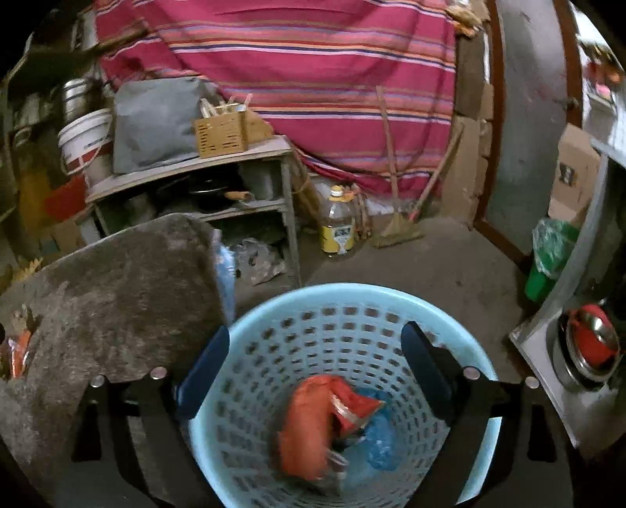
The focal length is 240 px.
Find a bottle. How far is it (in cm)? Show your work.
Location: (337, 210)
Edge pixels: (337, 185), (337, 258)
Span in pixels = 258 - 185 = 73 px
Actual span: about 32.2 cm
Depth = focal length * actual span / span in pixels = 240 * 32.2 / 73 = 105.9 cm
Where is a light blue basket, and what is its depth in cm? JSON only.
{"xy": [333, 328], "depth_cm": 26.3}
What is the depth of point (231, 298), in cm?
42.0
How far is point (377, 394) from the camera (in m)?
0.30
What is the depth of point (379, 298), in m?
0.23
